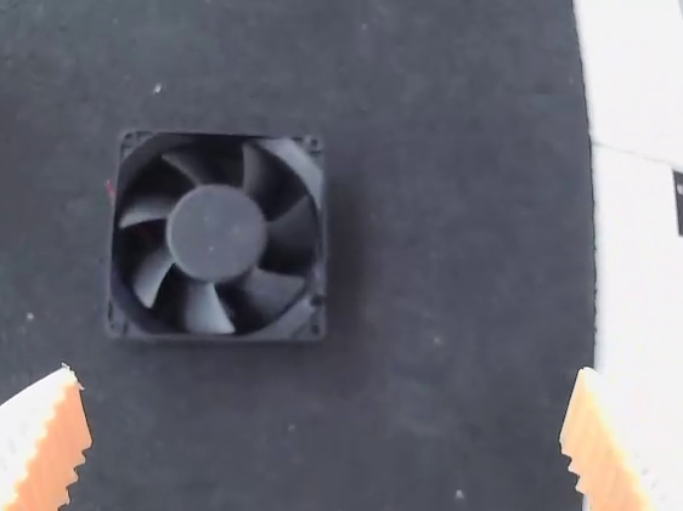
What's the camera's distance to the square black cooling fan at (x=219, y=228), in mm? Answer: About 283 mm from the camera.
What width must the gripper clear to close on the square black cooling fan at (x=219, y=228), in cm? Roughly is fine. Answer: Around 9 cm, I'd say.
